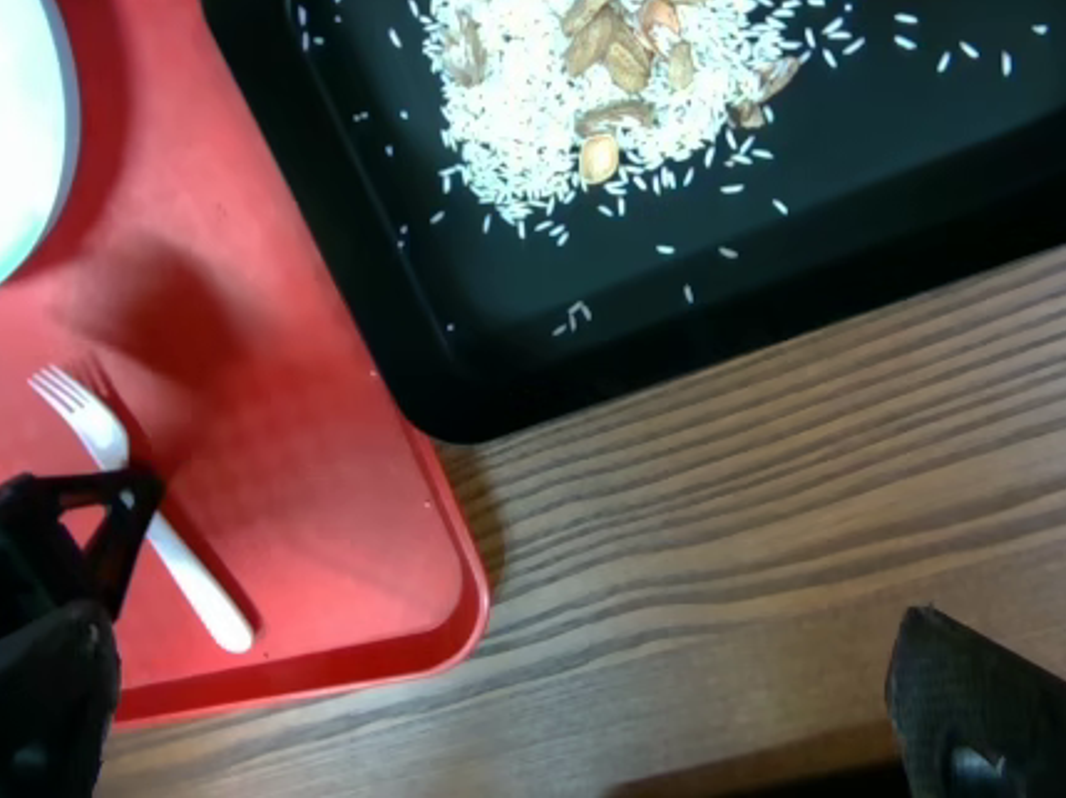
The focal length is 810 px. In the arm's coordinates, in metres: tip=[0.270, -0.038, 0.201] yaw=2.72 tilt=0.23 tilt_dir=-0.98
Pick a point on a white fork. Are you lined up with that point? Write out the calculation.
White fork: at (80, 408)
Where the gripper would land: (617, 272)
Gap right in the picture ≈ -0.233 m
Gap up in the picture ≈ -0.073 m
Picture right, in the arm's axes = (cos(yaw), sin(yaw)) = (cos(2.72), sin(2.72)) = (-0.912, 0.409)
Picture up, in the arm's axes = (-sin(yaw), cos(yaw)) = (-0.409, -0.912)
Move = gap right × picture right + gap up × picture up = -0.233 × (-0.912, 0.409) + (-0.073) × (-0.409, -0.912) = (0.242, -0.029) m
Goal = tip + move = (0.270, -0.038) + (0.242, -0.029) = (0.512, -0.067) m
Distance to move = √(0.242² + (-0.029)²) = 0.244 m
Lined up (within 0.02 m)? 0.244 ≥ 0.02, so no
